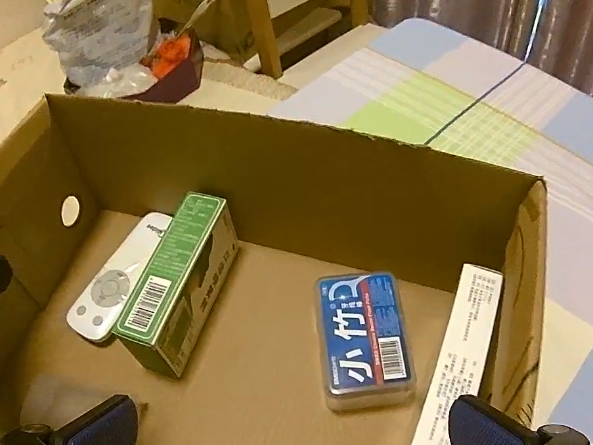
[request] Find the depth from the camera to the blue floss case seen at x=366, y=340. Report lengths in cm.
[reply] Approximately 30 centimetres.
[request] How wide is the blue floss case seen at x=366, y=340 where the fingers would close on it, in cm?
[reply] Approximately 5 centimetres.
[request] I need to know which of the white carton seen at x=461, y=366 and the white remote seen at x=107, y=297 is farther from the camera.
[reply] The white remote.
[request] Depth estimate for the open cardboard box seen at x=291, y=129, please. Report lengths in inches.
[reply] Approximately 11 inches.
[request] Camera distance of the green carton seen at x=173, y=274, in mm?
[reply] Approximately 303 millimetres.
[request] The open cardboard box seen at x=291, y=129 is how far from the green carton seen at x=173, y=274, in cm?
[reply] Approximately 11 centimetres.
